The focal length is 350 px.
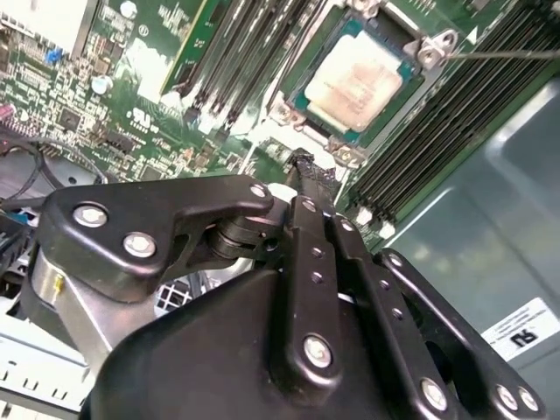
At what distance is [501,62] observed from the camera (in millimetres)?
186

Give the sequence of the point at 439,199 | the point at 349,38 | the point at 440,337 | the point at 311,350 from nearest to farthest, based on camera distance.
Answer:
the point at 311,350 → the point at 440,337 → the point at 349,38 → the point at 439,199

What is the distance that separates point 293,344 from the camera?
60 mm

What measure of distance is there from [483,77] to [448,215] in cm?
8.1

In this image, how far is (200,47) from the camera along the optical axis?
17.7 cm

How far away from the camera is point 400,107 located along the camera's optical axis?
0.204 metres

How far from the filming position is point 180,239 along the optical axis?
9.6 cm

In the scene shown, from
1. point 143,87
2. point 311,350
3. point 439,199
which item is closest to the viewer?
point 311,350

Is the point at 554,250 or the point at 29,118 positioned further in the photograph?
the point at 29,118

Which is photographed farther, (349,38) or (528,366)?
(349,38)

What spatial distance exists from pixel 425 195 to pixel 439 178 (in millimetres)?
14

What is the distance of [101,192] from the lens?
0.253 feet

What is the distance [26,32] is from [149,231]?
0.595ft

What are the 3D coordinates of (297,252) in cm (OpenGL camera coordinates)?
(0.5, -1.1, -8.8)

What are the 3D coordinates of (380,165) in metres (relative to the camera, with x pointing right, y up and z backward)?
(0.065, 0.027, -0.222)

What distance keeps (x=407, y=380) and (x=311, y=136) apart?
161mm

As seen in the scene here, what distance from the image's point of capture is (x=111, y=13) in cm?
18.2

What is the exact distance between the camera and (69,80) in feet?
0.659

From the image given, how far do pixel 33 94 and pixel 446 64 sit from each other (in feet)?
0.788

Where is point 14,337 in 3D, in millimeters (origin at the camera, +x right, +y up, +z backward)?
(-157, -77, -204)

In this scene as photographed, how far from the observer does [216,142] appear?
219 millimetres

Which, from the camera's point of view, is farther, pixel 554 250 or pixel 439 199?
pixel 439 199

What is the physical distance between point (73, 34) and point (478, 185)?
0.240 m
